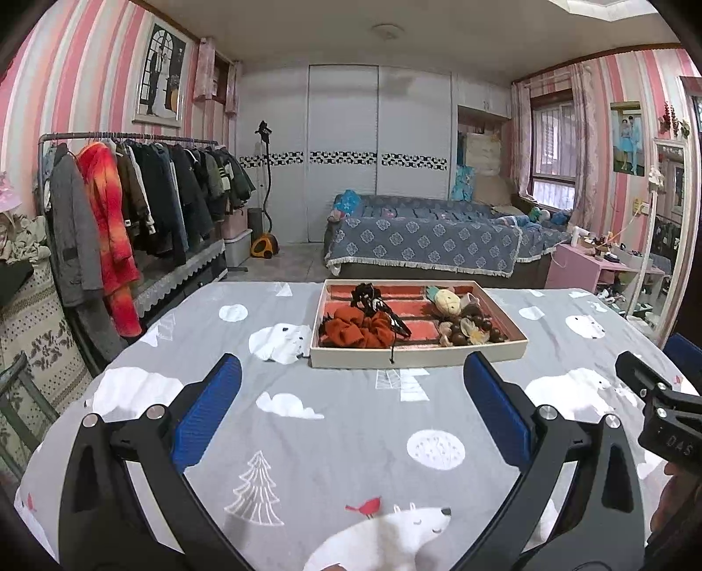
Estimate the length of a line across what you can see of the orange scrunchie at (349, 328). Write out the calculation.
True size ~ 9.7 cm
Edges: (324, 326), (391, 328)
Size in pixels = sqrt((391 - 324)**2 + (328 - 326)**2) = 67 px
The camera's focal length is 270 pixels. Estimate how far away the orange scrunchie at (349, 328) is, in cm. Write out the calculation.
Distance = focal length * true size / size in pixels = 270 * 9.7 / 67 = 39.1 cm
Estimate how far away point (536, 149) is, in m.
2.740
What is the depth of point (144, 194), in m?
1.038
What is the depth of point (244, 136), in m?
3.153
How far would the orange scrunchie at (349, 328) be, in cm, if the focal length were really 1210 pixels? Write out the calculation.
Distance = focal length * true size / size in pixels = 1210 * 9.7 / 67 = 175.2 cm
